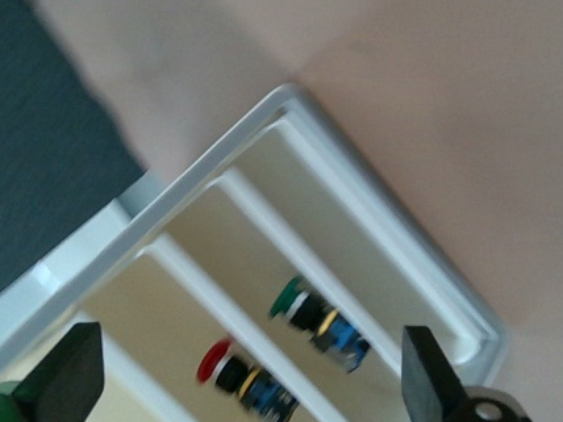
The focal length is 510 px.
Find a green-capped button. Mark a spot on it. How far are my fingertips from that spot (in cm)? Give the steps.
Where the fingertips would meet: pixel (252, 353), depth ≈ 16.4 cm
Green-capped button: pixel (313, 313), depth ≈ 38.5 cm
Ahead = object depth - fingertip depth = 38.5 - 16.4 = 22.1 cm
Right of the fingertips ≈ 3.3 cm
Down from the fingertips ≈ 5.3 cm
Total distance = √(ahead² + right² + down²) = √(22.1² + 3.3² + 5.3²) = 23.0 cm
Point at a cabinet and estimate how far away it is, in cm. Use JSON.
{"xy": [386, 221], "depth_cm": 40.5}
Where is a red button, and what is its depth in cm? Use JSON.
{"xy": [233, 368], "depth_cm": 38.4}
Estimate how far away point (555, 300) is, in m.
0.356
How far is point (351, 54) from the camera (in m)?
0.333
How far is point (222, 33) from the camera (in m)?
0.415
